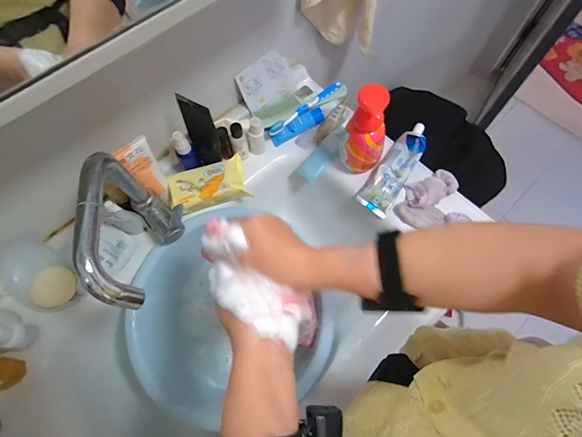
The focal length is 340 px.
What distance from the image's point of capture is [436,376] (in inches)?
12.23

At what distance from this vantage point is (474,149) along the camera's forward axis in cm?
109.6

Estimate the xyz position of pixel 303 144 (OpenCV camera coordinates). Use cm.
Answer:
(2.4, -13.9, 63.3)

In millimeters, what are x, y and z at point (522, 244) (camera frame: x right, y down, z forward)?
(182, 20, 266)

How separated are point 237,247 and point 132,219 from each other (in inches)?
10.67

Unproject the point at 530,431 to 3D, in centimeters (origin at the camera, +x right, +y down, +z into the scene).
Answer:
(13.1, 11.6, 18.4)

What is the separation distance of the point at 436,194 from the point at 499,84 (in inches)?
58.30

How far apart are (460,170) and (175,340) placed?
104.8 centimetres

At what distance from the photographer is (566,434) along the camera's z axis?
17.1 centimetres

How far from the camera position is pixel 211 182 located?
55.1cm

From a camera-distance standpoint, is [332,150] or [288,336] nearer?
[288,336]

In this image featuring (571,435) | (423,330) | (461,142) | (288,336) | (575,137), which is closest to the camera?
(571,435)

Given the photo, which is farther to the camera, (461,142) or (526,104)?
(526,104)

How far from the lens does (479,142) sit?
1.074m

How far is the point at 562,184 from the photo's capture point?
4.998ft

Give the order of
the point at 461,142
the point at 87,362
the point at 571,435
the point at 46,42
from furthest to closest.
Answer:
1. the point at 461,142
2. the point at 46,42
3. the point at 87,362
4. the point at 571,435

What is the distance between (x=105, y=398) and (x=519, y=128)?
1.862 m

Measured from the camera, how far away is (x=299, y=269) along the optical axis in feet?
1.090

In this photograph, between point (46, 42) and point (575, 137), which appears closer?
point (46, 42)

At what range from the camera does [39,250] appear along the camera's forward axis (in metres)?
0.506

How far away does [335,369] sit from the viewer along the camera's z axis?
488 millimetres

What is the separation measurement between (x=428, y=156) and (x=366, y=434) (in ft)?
3.503

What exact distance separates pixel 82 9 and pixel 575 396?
664 millimetres
